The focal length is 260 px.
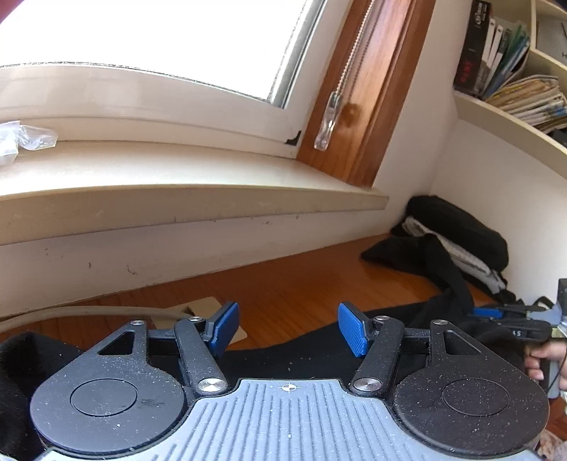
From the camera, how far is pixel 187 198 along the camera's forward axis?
16.5 centimetres

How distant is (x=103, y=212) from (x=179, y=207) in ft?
0.176

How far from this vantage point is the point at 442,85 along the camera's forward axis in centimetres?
49.1

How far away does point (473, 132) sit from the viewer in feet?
2.331

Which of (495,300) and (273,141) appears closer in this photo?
(273,141)

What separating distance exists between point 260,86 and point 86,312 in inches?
13.97

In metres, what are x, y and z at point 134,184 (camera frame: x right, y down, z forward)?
(-0.091, -0.031, 0.133)

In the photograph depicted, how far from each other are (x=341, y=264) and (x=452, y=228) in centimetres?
41.2

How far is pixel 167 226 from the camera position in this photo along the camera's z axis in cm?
20.7

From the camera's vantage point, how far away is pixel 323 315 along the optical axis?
282mm

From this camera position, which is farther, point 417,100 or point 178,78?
point 417,100

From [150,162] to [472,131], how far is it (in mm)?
997

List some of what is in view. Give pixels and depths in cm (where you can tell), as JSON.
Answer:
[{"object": "cable", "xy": [133, 311]}, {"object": "windowsill", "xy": [177, 184], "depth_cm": 15.6}]

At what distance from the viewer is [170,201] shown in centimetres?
15.6

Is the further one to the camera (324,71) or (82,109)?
(324,71)

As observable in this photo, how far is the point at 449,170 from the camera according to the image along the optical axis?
802mm

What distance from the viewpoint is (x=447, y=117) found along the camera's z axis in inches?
24.50

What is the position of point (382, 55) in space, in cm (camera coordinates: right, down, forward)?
(14.4, -27.5, 30.6)
